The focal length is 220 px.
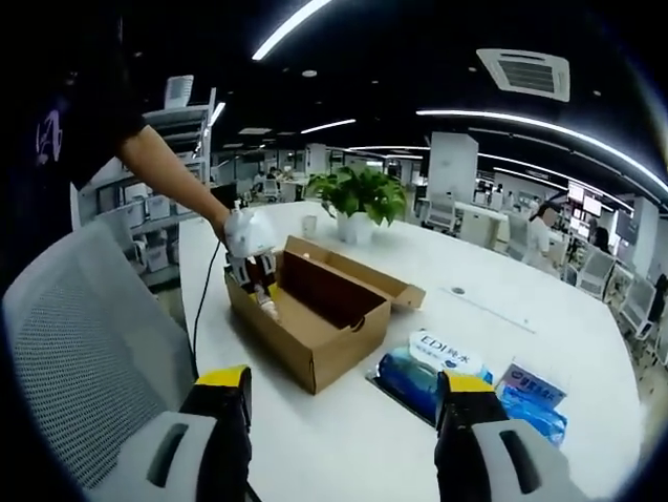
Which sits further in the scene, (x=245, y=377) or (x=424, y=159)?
(x=424, y=159)

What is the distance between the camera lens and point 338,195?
0.79 meters

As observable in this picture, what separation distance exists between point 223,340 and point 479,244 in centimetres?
327.1

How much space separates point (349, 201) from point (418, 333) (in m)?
0.52

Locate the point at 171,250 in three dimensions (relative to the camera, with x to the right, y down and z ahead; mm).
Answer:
(-1957, -51, 2146)

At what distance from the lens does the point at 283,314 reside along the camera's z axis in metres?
0.42

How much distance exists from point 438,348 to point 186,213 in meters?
2.46

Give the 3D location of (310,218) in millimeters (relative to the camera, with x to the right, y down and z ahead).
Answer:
(-96, -133, 913)

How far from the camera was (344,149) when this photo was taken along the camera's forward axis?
5.74 m

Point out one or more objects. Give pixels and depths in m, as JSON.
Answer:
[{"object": "box", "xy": [318, 314], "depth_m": 0.422}]

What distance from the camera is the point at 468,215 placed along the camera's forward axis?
272.6cm

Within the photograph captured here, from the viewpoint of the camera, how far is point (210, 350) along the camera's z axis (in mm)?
308

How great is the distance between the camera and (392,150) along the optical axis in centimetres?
540.4

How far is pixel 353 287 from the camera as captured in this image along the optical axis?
374mm

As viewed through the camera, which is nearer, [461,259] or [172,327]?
[172,327]

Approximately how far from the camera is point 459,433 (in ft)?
0.16

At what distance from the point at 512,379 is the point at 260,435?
0.35 meters

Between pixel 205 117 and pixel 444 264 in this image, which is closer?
pixel 444 264
